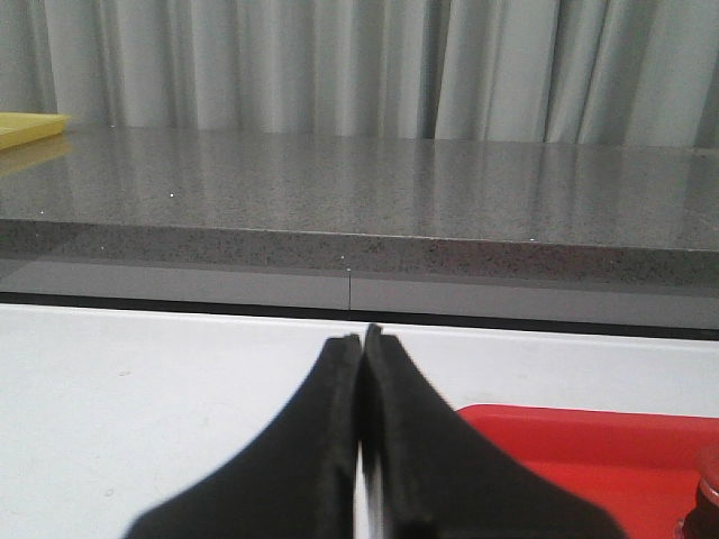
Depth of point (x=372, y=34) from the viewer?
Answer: 1099mm
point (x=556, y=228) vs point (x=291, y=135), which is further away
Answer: point (x=291, y=135)
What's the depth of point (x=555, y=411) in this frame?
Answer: 392mm
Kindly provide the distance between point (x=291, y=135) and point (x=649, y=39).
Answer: 727mm
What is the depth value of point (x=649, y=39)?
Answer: 1084mm
